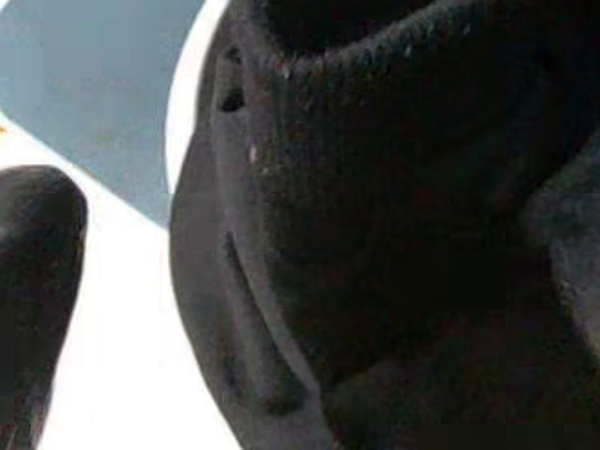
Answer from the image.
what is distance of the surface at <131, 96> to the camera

39.3 cm.

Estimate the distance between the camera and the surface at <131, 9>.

37.5 cm.

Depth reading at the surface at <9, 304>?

7.2 cm.

